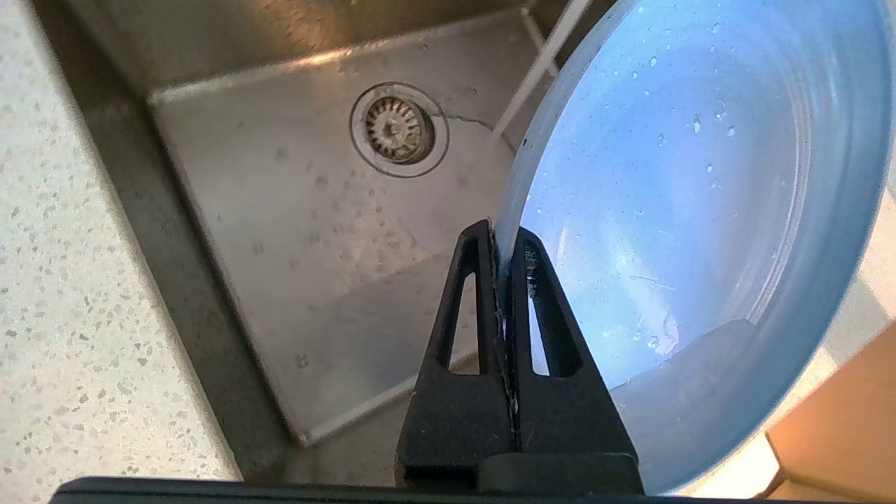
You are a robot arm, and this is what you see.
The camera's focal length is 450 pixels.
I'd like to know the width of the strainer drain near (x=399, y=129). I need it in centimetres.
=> 11.3 cm
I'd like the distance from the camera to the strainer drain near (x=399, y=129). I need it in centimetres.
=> 51.5 cm
